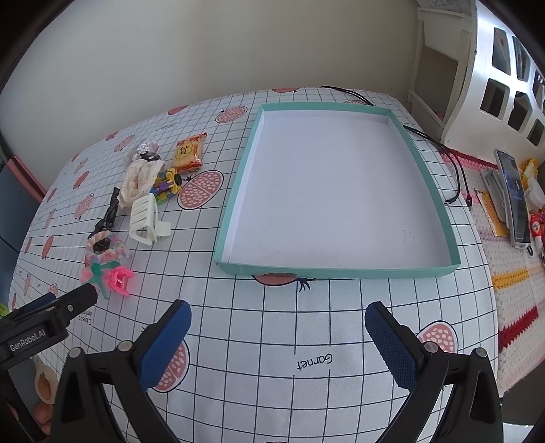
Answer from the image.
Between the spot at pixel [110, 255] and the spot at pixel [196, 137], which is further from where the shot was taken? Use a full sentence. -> Of the spot at pixel [196, 137] and the spot at pixel [110, 255], the one sitting further away is the spot at pixel [196, 137].
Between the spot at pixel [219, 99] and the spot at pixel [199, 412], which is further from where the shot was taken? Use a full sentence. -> Of the spot at pixel [199, 412] and the spot at pixel [219, 99], the one sitting further away is the spot at pixel [219, 99].
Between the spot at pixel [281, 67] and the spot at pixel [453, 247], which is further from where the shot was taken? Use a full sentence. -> Of the spot at pixel [453, 247] and the spot at pixel [281, 67], the one sitting further away is the spot at pixel [281, 67].
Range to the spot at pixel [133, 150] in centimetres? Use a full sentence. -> The estimated depth of the spot at pixel [133, 150] from the camera is 31.0 centimetres.
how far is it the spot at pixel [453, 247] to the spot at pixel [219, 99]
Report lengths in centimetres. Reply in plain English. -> Straight-line distance, the spot at pixel [453, 247] to the spot at pixel [219, 99]: 54.8 centimetres.
